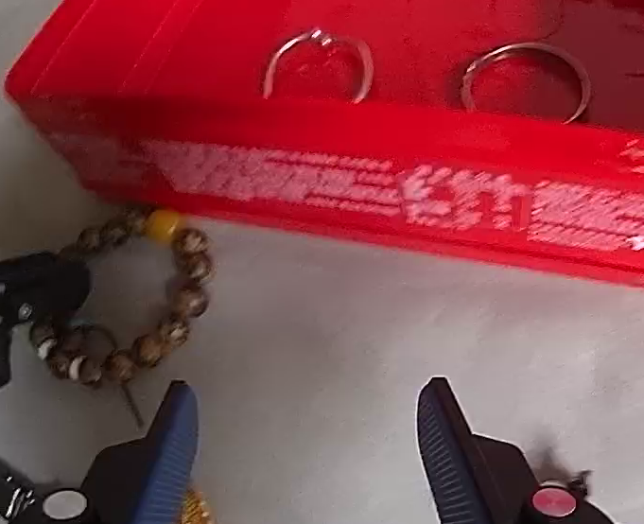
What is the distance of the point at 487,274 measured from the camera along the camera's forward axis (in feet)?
0.579

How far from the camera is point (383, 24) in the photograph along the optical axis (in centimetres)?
24.1

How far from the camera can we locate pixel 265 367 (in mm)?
180

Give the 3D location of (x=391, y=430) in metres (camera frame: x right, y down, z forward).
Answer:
(0.020, 0.049, 0.162)

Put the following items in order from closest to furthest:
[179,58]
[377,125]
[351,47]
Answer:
[377,125]
[351,47]
[179,58]

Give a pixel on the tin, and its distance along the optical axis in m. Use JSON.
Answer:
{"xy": [403, 197], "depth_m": 0.158}

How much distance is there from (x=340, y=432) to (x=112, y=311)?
0.097 metres

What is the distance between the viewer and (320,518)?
155 mm

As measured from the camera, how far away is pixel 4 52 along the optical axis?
1.053 ft

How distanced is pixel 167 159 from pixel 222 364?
0.224 ft

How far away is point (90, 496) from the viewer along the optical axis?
0.078 metres

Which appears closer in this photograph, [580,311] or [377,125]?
[377,125]

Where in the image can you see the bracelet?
(165,328)

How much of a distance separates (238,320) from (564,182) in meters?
0.111

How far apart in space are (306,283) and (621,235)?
10.0 centimetres

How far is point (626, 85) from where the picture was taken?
0.640 feet

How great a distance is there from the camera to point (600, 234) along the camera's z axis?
0.144m

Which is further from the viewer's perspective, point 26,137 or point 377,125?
point 26,137

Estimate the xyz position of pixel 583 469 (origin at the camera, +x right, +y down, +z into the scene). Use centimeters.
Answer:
(7.2, 5.8, 14.2)
